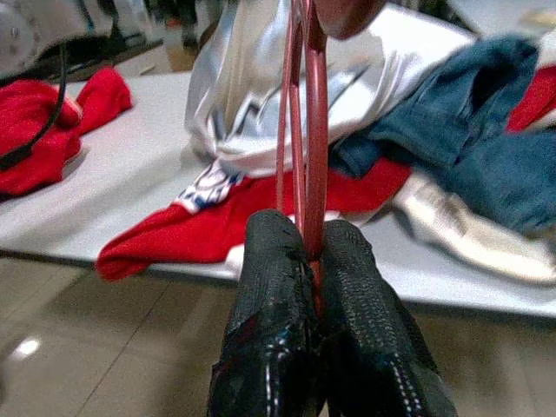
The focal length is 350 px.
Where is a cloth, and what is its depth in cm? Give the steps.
Position in the image: (446, 130)
Edge pixels: (443, 189), (496, 39)
Span in the image = √((496 − 443)² + (189 − 39)²) = 159 px
Actual span ≈ 11.9 cm
Depth = focal length × actual span / span in the image = 350 × 11.9 / 159 = 26.2 cm
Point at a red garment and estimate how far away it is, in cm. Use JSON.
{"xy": [172, 234], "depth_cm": 31.2}
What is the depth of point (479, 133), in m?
0.277
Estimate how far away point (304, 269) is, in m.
0.069
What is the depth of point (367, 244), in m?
0.083
